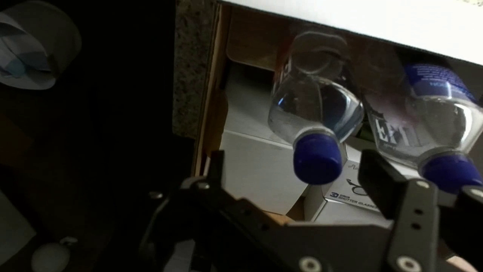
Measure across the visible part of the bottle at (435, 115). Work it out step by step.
Physical size ~ 7.9 cm
Endpoints: (406, 165), (458, 77)
Size in the image = sqrt((458 - 406)**2 + (165 - 77)**2) = 102 px
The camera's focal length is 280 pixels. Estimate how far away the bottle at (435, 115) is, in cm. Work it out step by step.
Distance from the camera = focal length * physical size / size in the image = 280 * 7.9 / 102 = 21.7 cm
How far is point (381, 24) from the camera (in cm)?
22.3
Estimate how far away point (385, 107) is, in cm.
24.2
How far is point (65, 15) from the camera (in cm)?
149.5
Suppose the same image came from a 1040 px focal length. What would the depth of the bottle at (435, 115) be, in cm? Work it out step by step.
Distance from the camera = focal length * physical size / size in the image = 1040 * 7.9 / 102 = 80.5 cm
